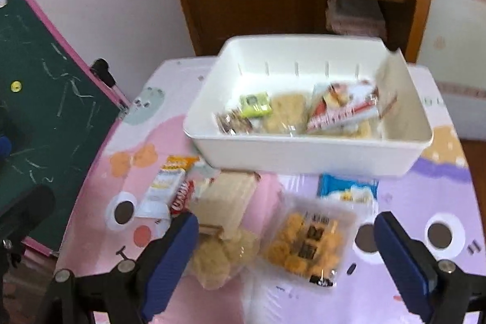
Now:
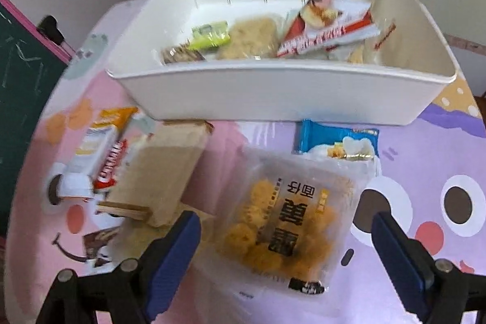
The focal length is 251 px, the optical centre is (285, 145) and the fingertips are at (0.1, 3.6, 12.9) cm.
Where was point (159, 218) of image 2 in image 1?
[226, 234]
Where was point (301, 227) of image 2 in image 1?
[319, 243]
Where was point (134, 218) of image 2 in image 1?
[207, 233]
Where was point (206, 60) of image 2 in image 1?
[254, 128]
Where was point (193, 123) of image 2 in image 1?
[245, 173]
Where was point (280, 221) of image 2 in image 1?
[306, 239]
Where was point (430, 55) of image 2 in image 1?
[419, 125]
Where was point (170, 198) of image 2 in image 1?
[234, 222]
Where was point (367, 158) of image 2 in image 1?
[367, 201]
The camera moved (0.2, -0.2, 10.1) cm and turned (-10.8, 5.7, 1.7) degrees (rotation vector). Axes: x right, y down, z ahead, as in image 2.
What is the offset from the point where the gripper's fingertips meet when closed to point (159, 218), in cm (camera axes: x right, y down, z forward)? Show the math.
Same point in image 1: (226, 234)
Lens distortion: too large to triangulate
Depth ≈ 14.8 cm
Right of the camera ≈ -8.5 cm
Down from the camera ≈ 5.0 cm
From the fingertips = (right, down, depth) - fingertips = (-8.5, 5.0, 14.8) - (0.1, 3.6, 12.9) = (-8.6, 1.4, 1.9) cm
Would closing now pinch that exact spot? no
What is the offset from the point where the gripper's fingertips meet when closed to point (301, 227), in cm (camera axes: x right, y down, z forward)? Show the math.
Same point in image 1: (319, 243)
Lens distortion: too large to triangulate
Depth ≈ 15.9 cm
Right of the camera ≈ 1.0 cm
Down from the camera ≈ 5.5 cm
From the fingertips = (right, down, depth) - fingertips = (1.0, 5.5, 15.9) - (0.1, 3.6, 12.9) = (0.9, 1.9, 3.0) cm
Would closing now pinch that exact spot? no
